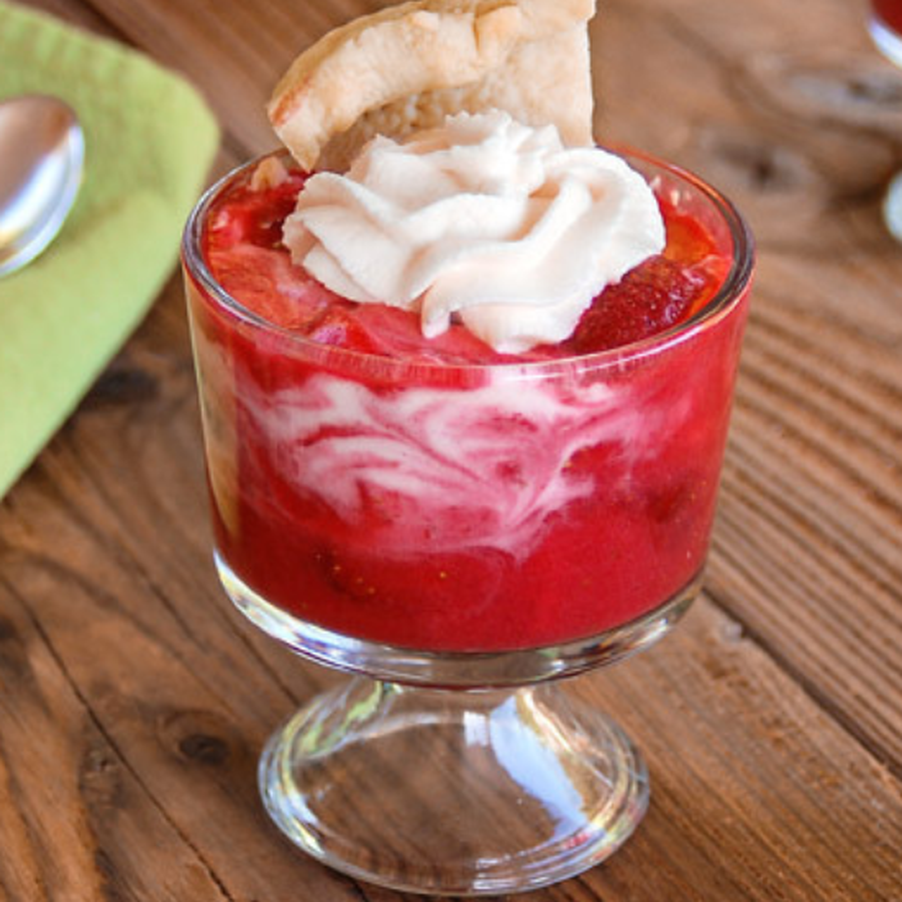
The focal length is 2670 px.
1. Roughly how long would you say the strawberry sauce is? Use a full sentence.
Measured end to end, the strawberry sauce is approximately 0.075 m.
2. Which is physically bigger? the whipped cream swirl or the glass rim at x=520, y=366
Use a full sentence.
In reality, between the whipped cream swirl and the glass rim at x=520, y=366, the bigger object is the glass rim.
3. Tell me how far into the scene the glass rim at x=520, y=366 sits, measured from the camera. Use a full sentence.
From the lens, the glass rim at x=520, y=366 is about 0.370 m away.
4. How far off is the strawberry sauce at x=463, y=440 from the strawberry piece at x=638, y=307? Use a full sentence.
Going straight from the strawberry piece at x=638, y=307 to the strawberry sauce at x=463, y=440 covers 0.034 m.
